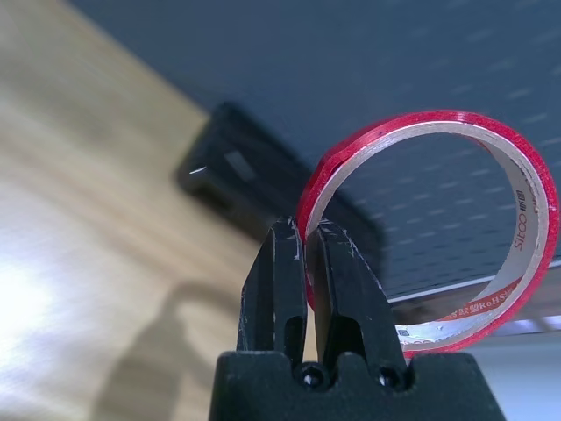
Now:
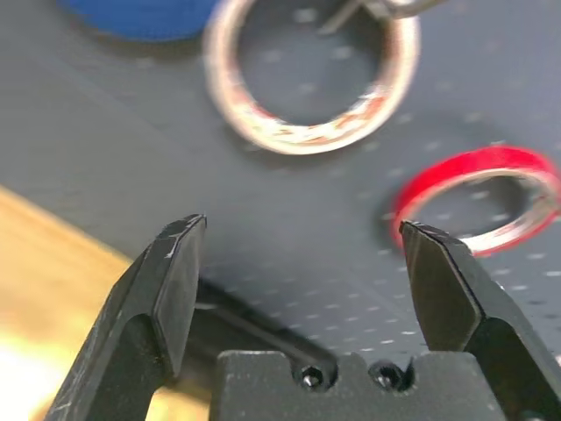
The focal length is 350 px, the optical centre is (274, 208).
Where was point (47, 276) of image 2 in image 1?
[104, 85]
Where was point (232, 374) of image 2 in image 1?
on the gripper
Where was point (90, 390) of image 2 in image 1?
on the gripper
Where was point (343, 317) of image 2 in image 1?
[399, 168]
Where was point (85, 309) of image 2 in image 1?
[141, 123]
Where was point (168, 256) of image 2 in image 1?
on the gripper
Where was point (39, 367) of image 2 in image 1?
[102, 162]
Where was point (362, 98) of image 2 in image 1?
out of view
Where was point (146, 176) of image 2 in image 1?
out of view
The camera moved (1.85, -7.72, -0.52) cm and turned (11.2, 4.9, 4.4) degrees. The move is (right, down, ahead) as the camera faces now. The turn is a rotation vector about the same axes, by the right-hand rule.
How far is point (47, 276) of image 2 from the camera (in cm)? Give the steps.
Match in image 1: (104, 85)
Lens distortion: small
Corrected for the turn = (104, 85) rotated by (-11.2, -4.9, -4.4) degrees = (68, 168)
Parallax in y = 168 - 276 = -108 px
Pixels from centre = 168 - 208 = -40 px
Depth = (focal length · move down - pixels from centre · move ahead) / parallax = (350 · (-7.72) - (-40) · (-0.52)) / (-108) = (-2702 - 20.8) / (-108) = -2722.8 / (-108) = 25.2 cm
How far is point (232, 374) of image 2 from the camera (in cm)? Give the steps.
Match in image 1: it moves with the camera, so can't triangulate
Estimated depth ≈ 5.8 cm
